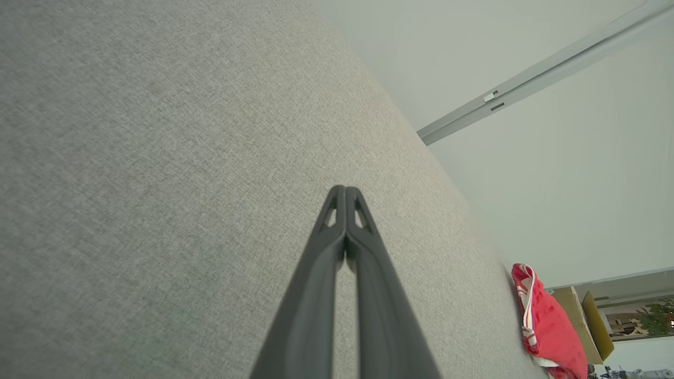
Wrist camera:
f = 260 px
Operator: What distance is the surface at (555, 275) from the camera at?
(1) 35.8 centimetres
(2) 99.0 centimetres
(3) 21.5 centimetres
(4) 59.5 centimetres
Robot: 2
Operator: What distance is the surface at (103, 293) from the camera at?
(1) 19.2 centimetres
(2) 10.5 centimetres
Robot: 2
Operator: What distance is the surface at (75, 82) from the camera at?
(1) 3.7 centimetres
(2) 11.8 centimetres
(3) 6.6 centimetres
Robot: 2
Operator: What distance is the surface at (479, 154) from the camera at?
(1) 133.0 centimetres
(2) 80.3 centimetres
Robot: 2
Operator: What distance is the surface at (484, 333) from the camera at?
(1) 31.8 centimetres
(2) 15.9 centimetres
Robot: 1
